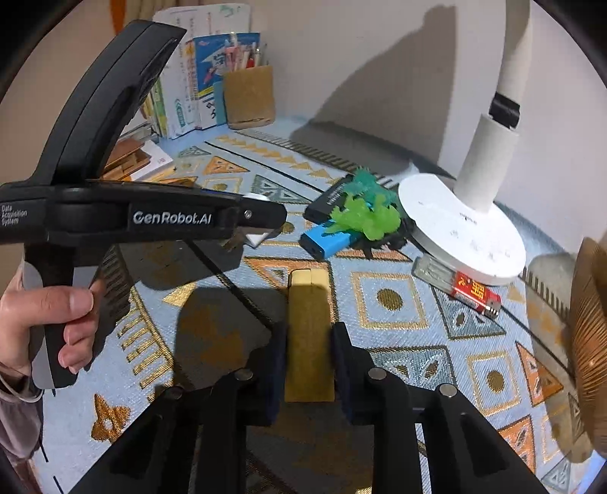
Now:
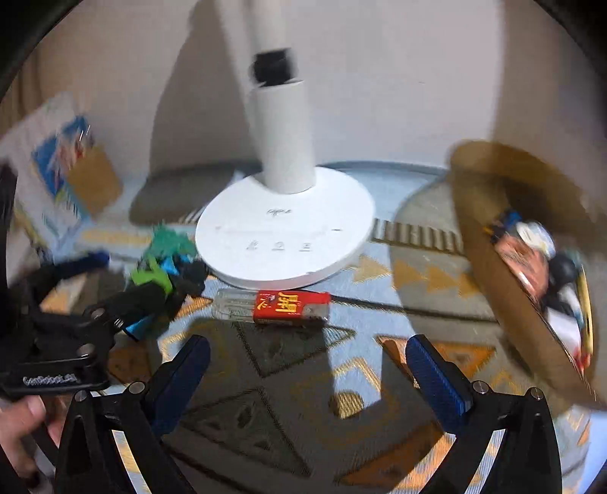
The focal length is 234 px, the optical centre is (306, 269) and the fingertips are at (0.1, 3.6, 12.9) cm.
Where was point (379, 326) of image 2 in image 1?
[518, 336]
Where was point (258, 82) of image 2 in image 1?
[489, 113]
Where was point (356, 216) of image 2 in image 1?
[515, 253]
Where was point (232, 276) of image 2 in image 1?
[442, 248]
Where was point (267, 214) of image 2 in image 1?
[460, 215]
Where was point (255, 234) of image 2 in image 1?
[455, 226]
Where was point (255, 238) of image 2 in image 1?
[455, 229]
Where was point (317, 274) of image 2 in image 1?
[495, 279]
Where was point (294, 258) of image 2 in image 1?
[484, 260]
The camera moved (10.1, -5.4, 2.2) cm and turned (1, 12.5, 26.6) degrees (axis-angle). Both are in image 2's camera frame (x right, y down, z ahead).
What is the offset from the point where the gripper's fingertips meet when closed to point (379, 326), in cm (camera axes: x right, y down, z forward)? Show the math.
Same point in image 1: (518, 336)
Lens distortion: too large to triangulate
Depth ≈ 13.5 cm
Right of the camera ≈ 4.5 cm
Down from the camera ≈ 3.5 cm
From the fingertips = (right, down, depth) - fingertips = (4.5, 3.5, 13.5) - (0.1, 3.6, 12.9) = (4.4, -0.1, 0.6) cm
Is that point where the fingertips would close? maybe
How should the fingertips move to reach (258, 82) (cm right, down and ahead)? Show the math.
Same point in image 1: (489, 113)
Lens distortion: too large to triangulate
Depth ≈ 13.8 cm
Right of the camera ≈ -3.8 cm
Down from the camera ≈ -14.6 cm
From the fingertips = (right, down, depth) - fingertips = (-3.8, -14.6, 13.8) - (0.1, 3.6, 12.9) = (-3.9, -18.2, 0.9) cm
Is that point where the fingertips would close? no
